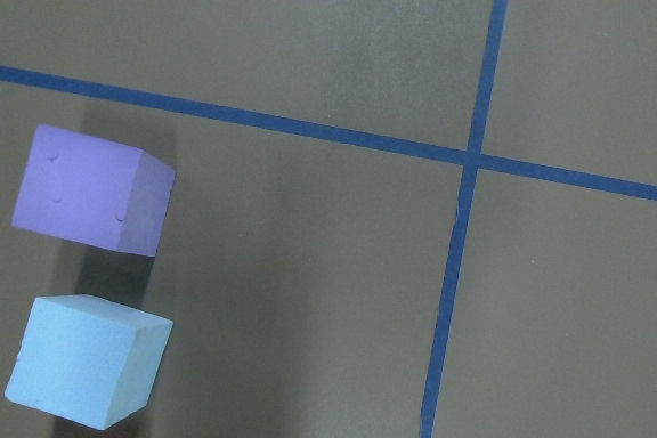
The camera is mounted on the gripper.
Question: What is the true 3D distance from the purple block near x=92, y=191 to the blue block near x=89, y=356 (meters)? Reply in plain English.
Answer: Close to 0.093 m.

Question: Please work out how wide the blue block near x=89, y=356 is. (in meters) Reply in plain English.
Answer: Roughly 0.081 m.

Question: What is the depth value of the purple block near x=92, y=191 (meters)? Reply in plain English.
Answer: The depth is 0.298 m.

